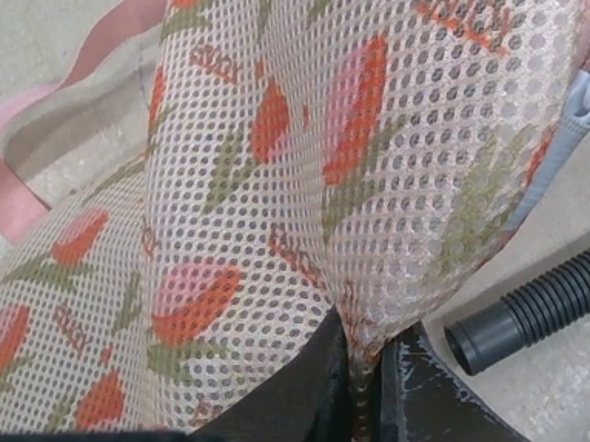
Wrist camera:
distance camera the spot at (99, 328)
7.8 in.
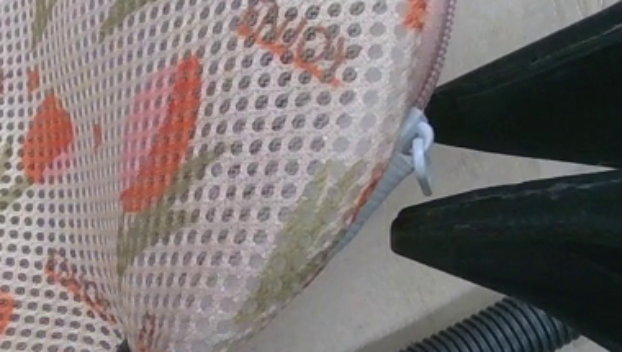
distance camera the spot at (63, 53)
6.0 in.
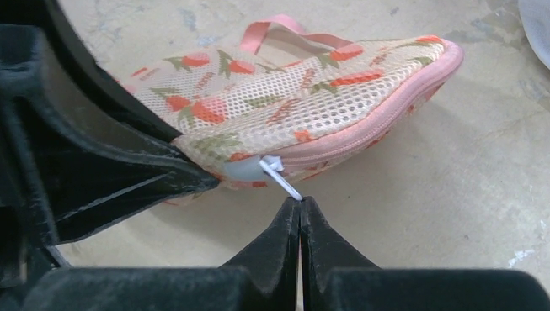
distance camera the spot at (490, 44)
11.8 in.
